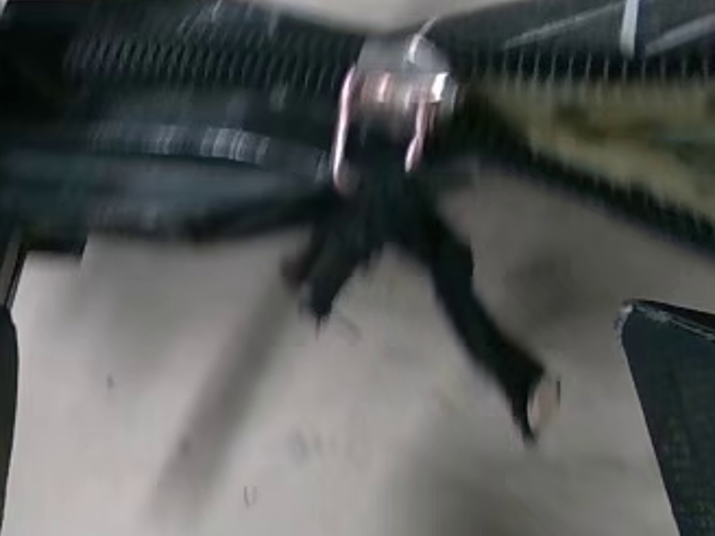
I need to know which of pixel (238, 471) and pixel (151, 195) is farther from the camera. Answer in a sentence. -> Pixel (238, 471) is further.
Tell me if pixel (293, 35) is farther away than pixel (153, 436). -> No.
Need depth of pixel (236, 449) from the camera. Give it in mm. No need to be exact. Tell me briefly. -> Estimated at 166 mm.
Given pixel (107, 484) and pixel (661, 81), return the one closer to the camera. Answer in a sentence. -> Pixel (661, 81) is nearer.
